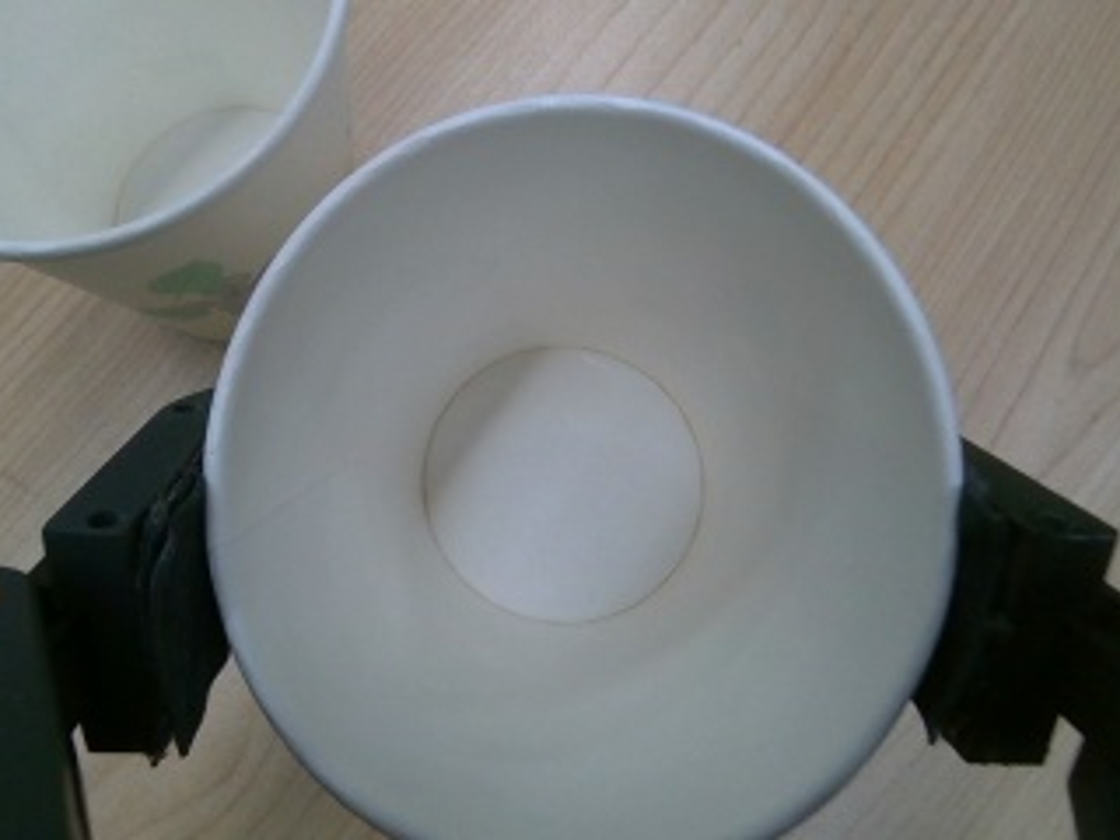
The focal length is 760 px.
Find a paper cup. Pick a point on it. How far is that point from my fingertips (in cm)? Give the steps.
Where the fingertips would meet: pixel (516, 470), depth ≈ 11.4 cm
Paper cup: pixel (586, 474), depth ≈ 13.2 cm
Forward = object depth − fingertip depth = 13.2 − 11.4 = 1.8 cm
Right of the fingertips ≈ 1.4 cm
Down from the fingertips ≈ 0.2 cm
Distance = √(forward² + right² + down²) = √(1.8² + 1.4² + 0.2²) = 2.3 cm
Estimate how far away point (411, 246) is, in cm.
8.9
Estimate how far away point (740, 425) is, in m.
0.105
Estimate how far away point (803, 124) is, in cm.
17.0
